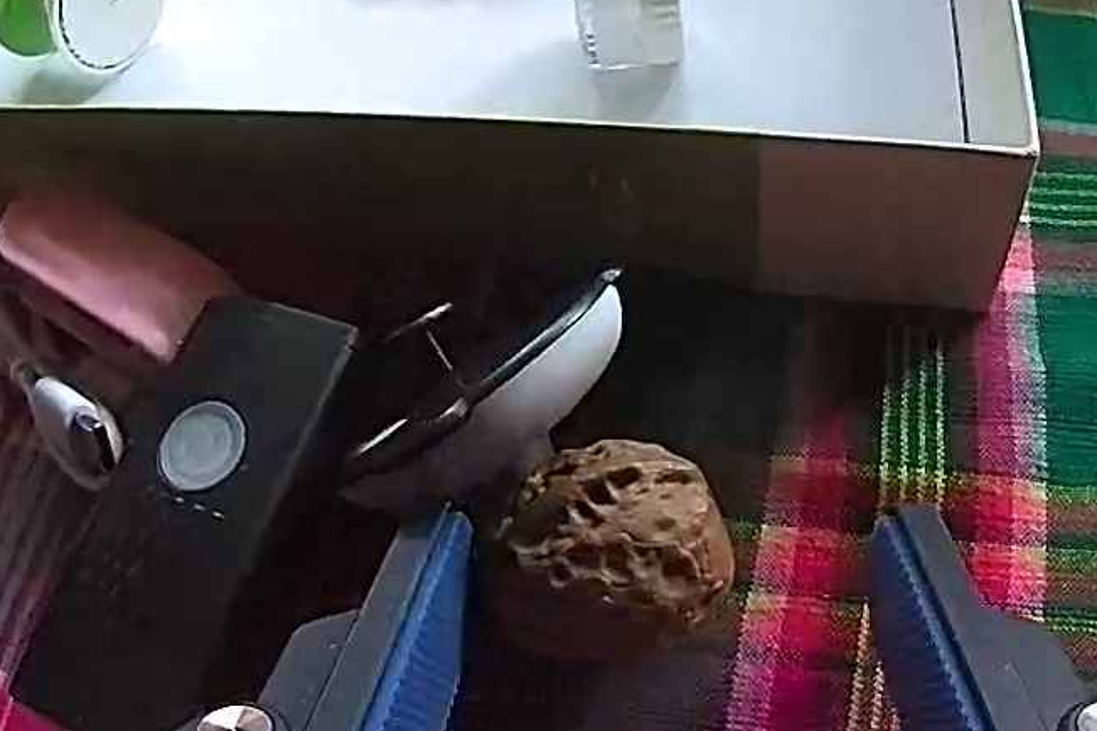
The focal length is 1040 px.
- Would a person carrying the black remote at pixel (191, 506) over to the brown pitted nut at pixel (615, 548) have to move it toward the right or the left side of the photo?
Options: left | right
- right
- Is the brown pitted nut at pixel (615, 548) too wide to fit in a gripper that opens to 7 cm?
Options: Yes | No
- No
